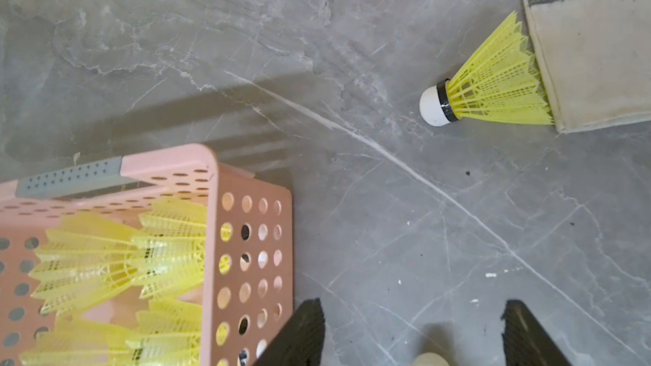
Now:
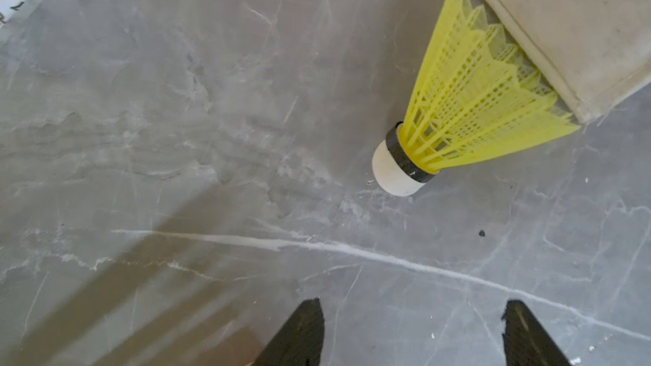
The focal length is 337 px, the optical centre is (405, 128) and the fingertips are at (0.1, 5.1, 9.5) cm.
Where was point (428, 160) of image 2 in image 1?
[460, 110]
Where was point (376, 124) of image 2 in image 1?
[429, 79]
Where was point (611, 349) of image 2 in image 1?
[518, 276]
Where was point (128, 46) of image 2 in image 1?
out of view
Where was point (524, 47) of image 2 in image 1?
[542, 73]
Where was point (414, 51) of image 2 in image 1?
[474, 47]
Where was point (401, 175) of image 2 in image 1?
[439, 110]
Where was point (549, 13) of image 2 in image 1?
[565, 60]
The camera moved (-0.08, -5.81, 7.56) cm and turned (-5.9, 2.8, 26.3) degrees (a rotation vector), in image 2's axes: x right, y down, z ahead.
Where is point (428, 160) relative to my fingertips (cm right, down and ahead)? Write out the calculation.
Same point in image 1: (460, 110)
Lens distortion: small
Corrected for the turn = (460, 110) rotated by (5.9, -2.8, -26.3) degrees = (423, 57)
Shift in y = 57 - 160 = -103 px
Pixels from centre = 57 - 128 = -71 px
Depth = (focal length * move down - pixels from centre * move ahead) / shift = (337 * (-5.81) - (-71) * 7.56) / (-103) = (-1957.97 - (-536.76)) / (-103) = -1421.21 / (-103) = 13.8 cm
Right of the camera = (x - centre x) * depth / focal length = (428 - 405) * 13.8 / 337 = 0.9 cm
Down from the camera = (y - centre y) * depth / focal length = (160 - 128) * 13.8 / 337 = 1.3 cm
Offset = (right, down, depth) - fingertips = (0.9, 1.3, 13.8) - (0.1, 5.1, 9.5) = (0.8, -3.8, 4.3) cm
If I closed now, would that point be between the fingertips? no
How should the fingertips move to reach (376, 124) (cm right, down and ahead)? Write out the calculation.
Same point in image 1: (429, 79)
Lens distortion: small
Corrected for the turn = (429, 79) rotated by (5.9, -2.8, -26.3) degrees = (381, 42)
Shift in y = 42 - 124 = -82 px
Pixels from centre = 42 - 128 = -86 px
Depth = (focal length * move down - pixels from centre * move ahead) / shift = (337 * (-5.81) - (-86) * 7.56) / (-82) = (-1957.97 - (-650.16)) / (-82) = -1307.81 / (-82) = 15.9 cm
Right of the camera = (x - centre x) * depth / focal length = (376 - 405) * 15.9 / 337 = -1.4 cm
Down from the camera = (y - centre y) * depth / focal length = (124 - 128) * 15.9 / 337 = -0.2 cm
Offset = (right, down, depth) - fingertips = (-1.4, -0.2, 15.9) - (0.1, 5.1, 9.5) = (-1.5, -5.3, 6.4) cm
If I closed now, would that point be between the fingertips? no
